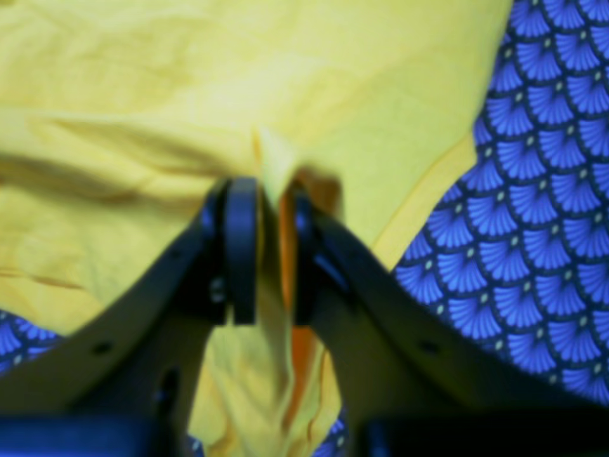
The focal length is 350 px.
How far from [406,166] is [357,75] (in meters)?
0.060

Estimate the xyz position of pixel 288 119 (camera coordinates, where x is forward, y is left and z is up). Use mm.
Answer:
(201, 10, 63)

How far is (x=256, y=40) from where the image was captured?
0.658 ft

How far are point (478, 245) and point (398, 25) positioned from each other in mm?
140

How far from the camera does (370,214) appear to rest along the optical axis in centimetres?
20.5

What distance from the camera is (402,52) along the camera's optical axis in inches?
8.32

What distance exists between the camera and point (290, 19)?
0.667 ft

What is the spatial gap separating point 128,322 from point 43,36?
208 millimetres

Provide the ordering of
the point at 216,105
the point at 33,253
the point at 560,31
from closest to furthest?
the point at 33,253 → the point at 216,105 → the point at 560,31

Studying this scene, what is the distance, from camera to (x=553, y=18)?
0.777 feet

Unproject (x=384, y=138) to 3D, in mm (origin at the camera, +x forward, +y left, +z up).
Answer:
(210, -46, 53)

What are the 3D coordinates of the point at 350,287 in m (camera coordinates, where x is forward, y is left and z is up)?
(0.076, -0.010, -0.013)

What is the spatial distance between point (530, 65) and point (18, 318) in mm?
344

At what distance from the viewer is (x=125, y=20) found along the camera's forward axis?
0.616 ft

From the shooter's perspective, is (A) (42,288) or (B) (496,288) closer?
(A) (42,288)

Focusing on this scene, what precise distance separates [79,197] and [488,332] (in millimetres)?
246

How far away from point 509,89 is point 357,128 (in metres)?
0.103

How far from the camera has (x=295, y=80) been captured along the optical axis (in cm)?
20.1

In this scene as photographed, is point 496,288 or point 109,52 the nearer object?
point 109,52

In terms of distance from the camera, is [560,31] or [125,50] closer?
[125,50]

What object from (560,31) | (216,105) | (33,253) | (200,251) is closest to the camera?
(200,251)

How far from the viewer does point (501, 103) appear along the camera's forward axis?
23.0 cm

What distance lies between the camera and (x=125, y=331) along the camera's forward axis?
0.058 metres
